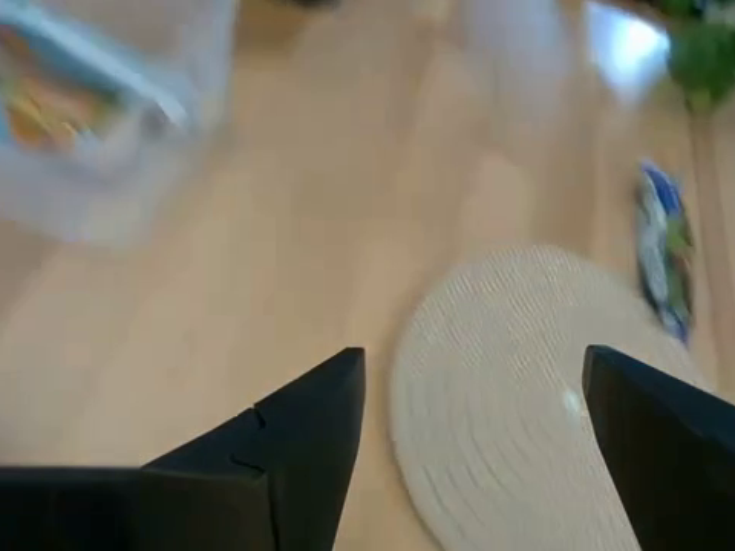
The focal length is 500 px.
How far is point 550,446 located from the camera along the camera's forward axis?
0.242m

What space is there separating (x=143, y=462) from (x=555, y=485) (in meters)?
0.185

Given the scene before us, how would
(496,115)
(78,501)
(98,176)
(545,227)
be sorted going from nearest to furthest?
(78,501) < (98,176) < (545,227) < (496,115)

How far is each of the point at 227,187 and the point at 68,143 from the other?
0.075 meters

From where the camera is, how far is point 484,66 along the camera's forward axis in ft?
1.273

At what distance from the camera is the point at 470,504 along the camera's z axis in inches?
8.71

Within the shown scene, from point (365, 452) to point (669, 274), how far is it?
22.3 centimetres

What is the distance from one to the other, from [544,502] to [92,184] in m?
0.271

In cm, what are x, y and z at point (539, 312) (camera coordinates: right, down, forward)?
(10.0, 2.2, 28.0)

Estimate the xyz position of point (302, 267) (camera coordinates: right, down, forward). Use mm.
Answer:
(-34, -4, 267)

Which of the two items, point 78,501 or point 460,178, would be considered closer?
point 78,501

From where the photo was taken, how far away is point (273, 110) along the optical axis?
1.038 ft

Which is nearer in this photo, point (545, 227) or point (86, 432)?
point (86, 432)

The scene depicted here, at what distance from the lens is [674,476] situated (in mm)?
68

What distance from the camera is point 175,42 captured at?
325mm

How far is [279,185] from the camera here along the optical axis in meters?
0.290

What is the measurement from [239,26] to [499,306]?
25.7 cm

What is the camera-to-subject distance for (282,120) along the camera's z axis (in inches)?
12.38

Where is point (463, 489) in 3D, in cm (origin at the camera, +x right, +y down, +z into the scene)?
(4.4, 9.9, 22.4)

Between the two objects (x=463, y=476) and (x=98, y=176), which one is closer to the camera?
(x=463, y=476)

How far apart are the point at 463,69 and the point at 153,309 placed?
0.285 m

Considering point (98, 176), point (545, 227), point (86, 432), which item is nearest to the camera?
point (86, 432)

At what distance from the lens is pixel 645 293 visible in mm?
310
